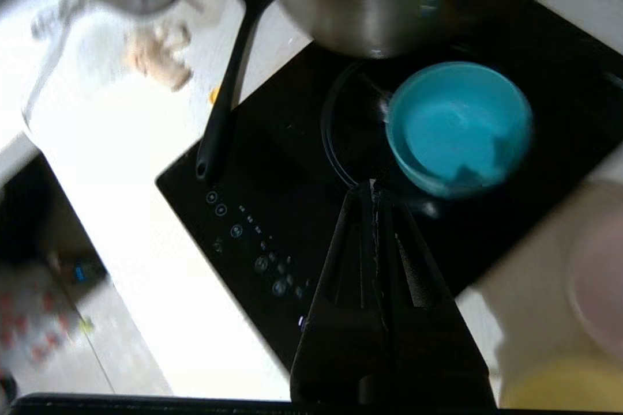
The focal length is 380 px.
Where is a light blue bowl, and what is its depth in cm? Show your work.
Pixel: (458, 117)
Edges: (435, 65), (485, 189)
Size in the image = sqrt((485 - 435)^2 + (189 - 65)^2) = 134 px
Actual size: about 11.8 cm
Distance = focal length * actual size / size in the image = 380 * 11.8 / 134 = 33.5 cm
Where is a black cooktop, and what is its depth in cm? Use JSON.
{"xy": [310, 147], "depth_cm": 39.6}
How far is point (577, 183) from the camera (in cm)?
33.0
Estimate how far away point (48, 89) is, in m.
0.504
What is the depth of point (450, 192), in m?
0.328
